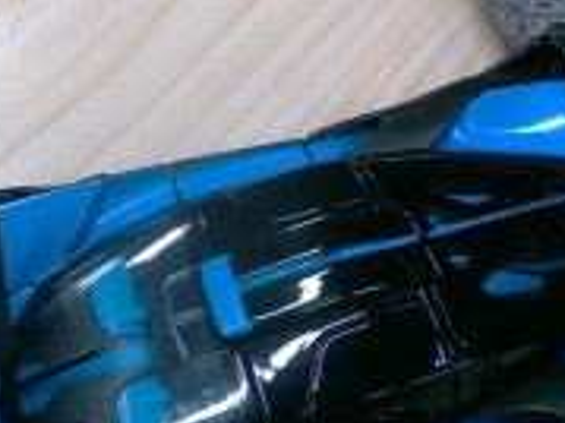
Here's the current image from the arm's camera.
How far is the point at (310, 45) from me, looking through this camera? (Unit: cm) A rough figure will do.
Roughly 17 cm from the viewpoint.

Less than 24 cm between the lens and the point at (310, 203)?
yes

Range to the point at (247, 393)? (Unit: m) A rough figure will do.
Looks like 0.09 m.

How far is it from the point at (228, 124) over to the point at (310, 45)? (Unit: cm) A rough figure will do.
Close to 3 cm.

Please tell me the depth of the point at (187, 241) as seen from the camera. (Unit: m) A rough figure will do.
0.10 m, roughly.

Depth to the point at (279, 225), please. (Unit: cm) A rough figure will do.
Somewhere near 10 cm.

